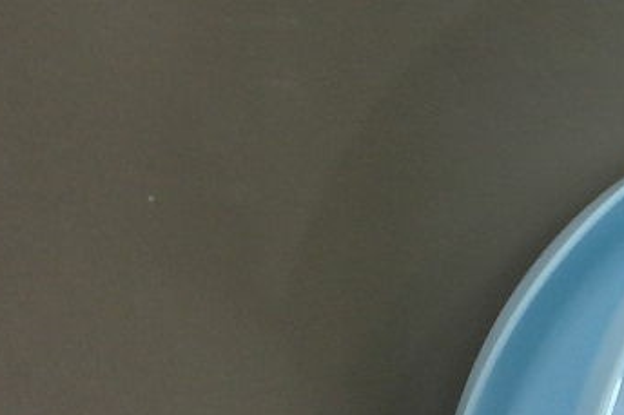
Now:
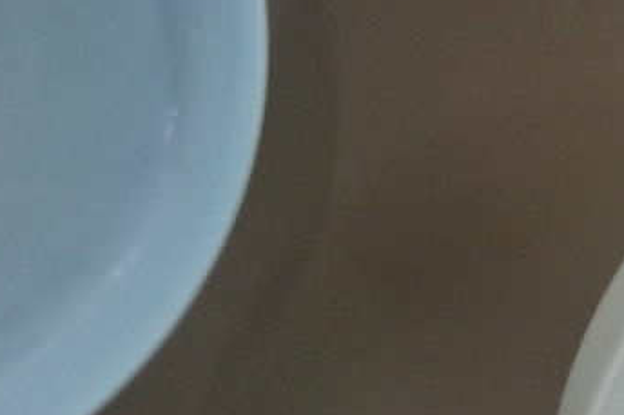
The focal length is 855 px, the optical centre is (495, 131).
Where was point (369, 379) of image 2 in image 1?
out of view
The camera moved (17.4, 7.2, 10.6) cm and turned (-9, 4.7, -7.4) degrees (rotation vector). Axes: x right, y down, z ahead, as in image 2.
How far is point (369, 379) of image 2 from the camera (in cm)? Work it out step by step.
Match in image 1: out of view, so can't triangulate
Depth by eye ≈ 20.5 cm
